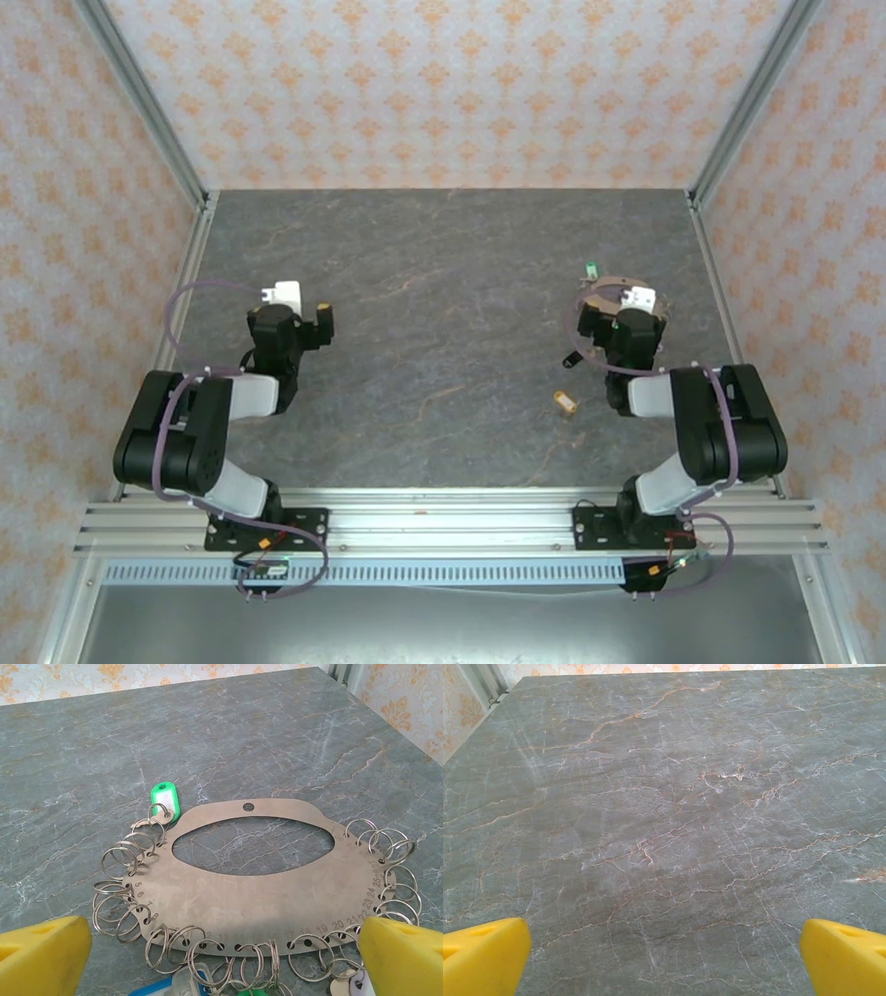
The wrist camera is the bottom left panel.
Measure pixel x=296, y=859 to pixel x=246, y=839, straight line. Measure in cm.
3.9cm
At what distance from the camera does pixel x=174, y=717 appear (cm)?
32.1cm
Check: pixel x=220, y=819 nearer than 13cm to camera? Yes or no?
No
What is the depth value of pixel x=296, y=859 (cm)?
18.8cm
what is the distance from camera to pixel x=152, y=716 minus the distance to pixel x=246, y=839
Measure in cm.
12.6cm
